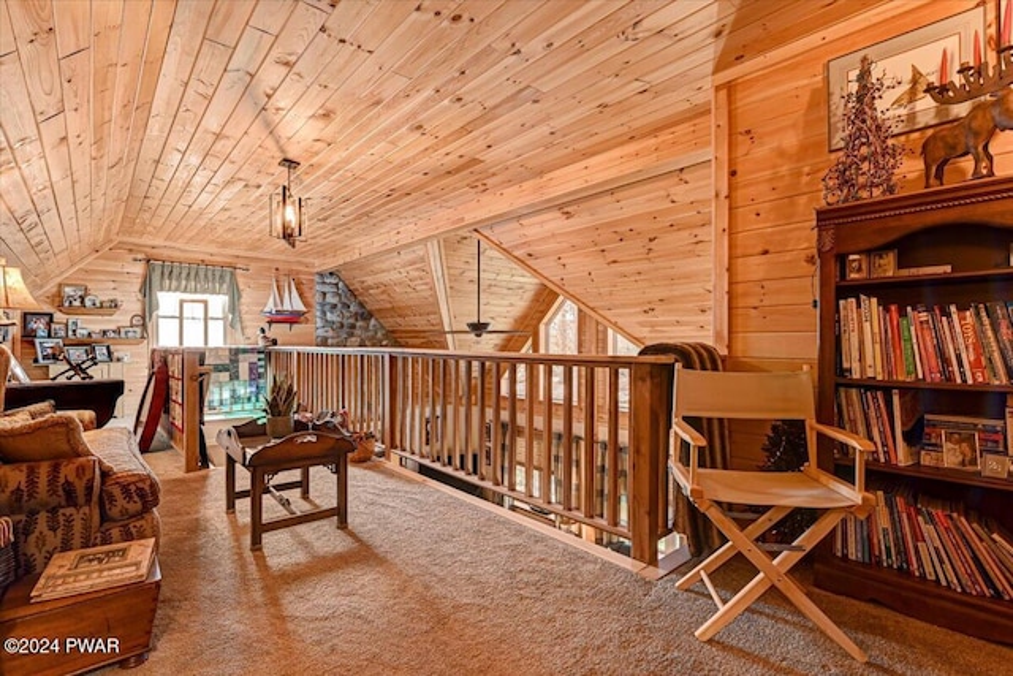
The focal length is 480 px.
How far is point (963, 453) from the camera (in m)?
1.672
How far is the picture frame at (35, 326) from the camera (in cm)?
516.4
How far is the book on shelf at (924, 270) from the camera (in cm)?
173.5
